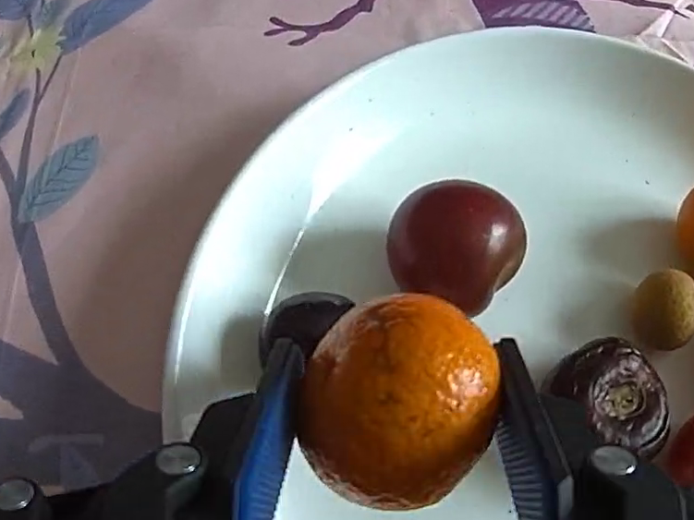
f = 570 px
Held up as a printed transparency and seen from its reverse side, which side of the dark small fruit at x=611, y=379 would the mandarin at x=400, y=391 be on, left or right? Right
Told to pick the object farther left in the photo, which should the robot choose: the dark small fruit at x=611, y=379 or the mandarin at x=400, y=391? The mandarin
Does the dark small fruit at x=611, y=379 fail to be nearer the camera than the mandarin at x=400, y=391? Yes
